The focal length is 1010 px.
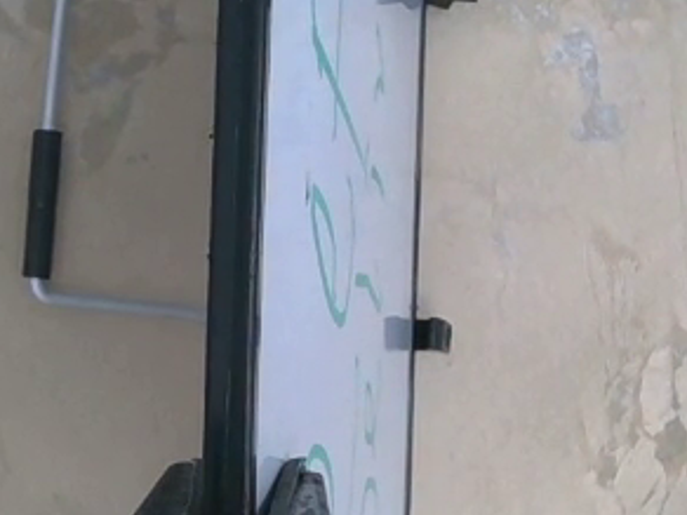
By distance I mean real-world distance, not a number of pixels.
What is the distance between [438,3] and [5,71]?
7.32 inches

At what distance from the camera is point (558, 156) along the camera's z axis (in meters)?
0.483

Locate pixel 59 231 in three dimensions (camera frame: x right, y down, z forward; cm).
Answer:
(-10.4, -0.9, 36.6)

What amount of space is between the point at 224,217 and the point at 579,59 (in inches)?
15.78

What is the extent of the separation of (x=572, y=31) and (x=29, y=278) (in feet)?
0.919

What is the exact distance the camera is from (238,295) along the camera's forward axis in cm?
11.9

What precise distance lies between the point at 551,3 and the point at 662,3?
72mm

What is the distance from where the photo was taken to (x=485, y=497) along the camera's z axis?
0.459 meters

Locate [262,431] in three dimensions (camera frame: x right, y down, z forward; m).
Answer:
(-0.010, 0.021, 0.121)

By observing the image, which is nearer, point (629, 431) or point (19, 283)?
point (19, 283)

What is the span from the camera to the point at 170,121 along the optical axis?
1.274 feet

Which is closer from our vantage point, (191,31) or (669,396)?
(191,31)

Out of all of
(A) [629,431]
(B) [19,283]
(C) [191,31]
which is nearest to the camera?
(B) [19,283]

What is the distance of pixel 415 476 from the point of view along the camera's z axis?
0.440 meters

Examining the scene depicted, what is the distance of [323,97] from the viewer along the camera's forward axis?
6.37 inches

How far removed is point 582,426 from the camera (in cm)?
48.9

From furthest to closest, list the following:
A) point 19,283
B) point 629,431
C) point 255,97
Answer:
point 629,431, point 19,283, point 255,97

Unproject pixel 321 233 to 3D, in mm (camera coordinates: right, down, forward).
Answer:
(-4, -3, 160)

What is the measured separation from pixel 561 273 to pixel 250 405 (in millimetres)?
383

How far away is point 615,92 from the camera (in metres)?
0.502

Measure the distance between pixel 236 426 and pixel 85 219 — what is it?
270mm

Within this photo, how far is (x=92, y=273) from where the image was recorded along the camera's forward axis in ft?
1.219
